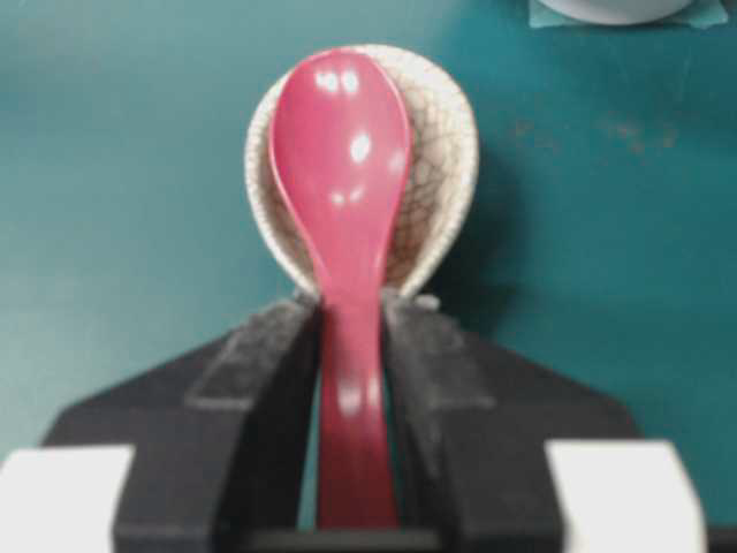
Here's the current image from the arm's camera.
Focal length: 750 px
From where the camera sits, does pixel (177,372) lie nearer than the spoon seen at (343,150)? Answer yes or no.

yes

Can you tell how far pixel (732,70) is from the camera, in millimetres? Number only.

237

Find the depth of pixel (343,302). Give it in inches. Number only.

6.5

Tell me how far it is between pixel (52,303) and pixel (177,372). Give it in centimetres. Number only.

13.0

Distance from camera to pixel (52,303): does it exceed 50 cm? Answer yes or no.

no

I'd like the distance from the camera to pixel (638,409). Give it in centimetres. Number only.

18.2

